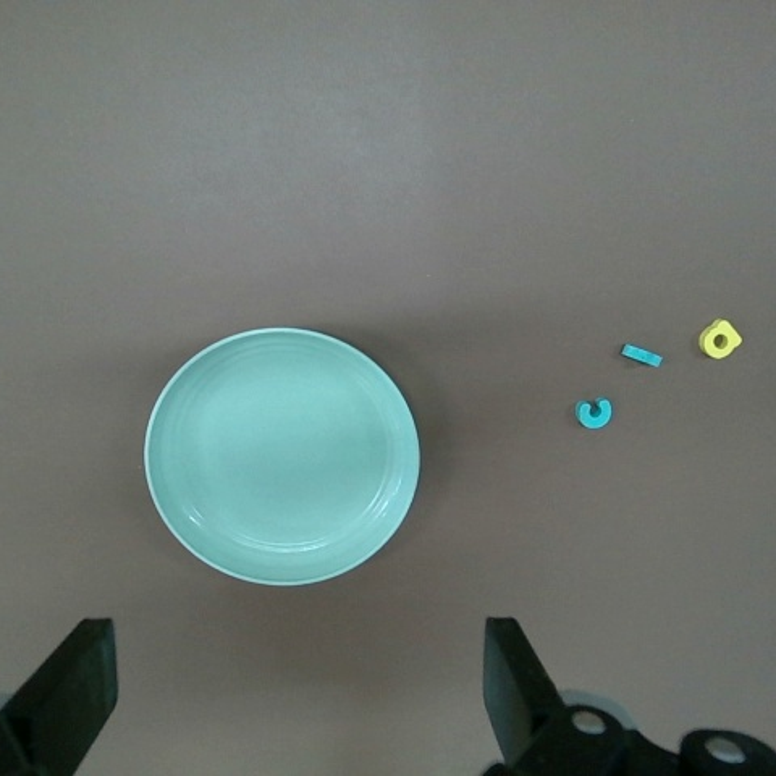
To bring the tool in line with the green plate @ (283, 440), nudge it left.
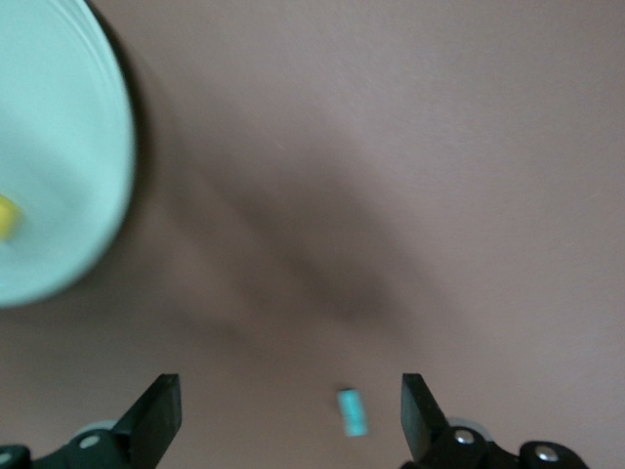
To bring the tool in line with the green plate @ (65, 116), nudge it left.
